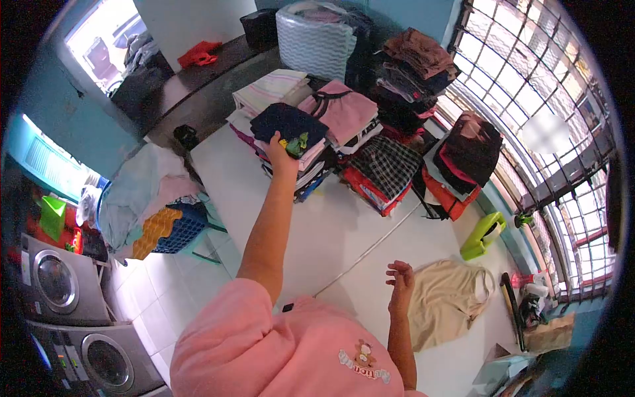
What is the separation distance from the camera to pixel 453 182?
462 millimetres

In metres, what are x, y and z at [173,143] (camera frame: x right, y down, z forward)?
(-0.589, -0.243, 0.689)

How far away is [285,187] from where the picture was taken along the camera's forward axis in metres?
0.412

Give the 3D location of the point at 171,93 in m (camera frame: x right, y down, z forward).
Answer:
(-0.630, -0.478, 0.654)

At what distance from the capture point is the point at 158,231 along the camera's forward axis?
59.9 centimetres

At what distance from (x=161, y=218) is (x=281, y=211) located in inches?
20.02

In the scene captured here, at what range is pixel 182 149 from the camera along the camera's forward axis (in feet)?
2.366

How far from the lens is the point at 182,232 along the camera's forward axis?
774 mm

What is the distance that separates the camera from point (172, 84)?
2.148 ft

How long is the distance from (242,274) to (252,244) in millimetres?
60

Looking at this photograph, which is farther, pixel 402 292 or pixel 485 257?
pixel 485 257

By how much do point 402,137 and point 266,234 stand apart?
1.901 ft

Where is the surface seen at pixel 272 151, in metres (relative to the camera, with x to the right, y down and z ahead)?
(-0.085, -0.106, 0.423)

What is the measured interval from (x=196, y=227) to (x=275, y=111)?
0.706m

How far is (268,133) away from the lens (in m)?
0.469

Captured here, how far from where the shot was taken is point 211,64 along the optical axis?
28.12 inches

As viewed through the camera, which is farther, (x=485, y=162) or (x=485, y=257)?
(x=485, y=257)

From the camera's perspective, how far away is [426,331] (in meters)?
0.472

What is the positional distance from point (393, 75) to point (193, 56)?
0.941m

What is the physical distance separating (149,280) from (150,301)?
182mm
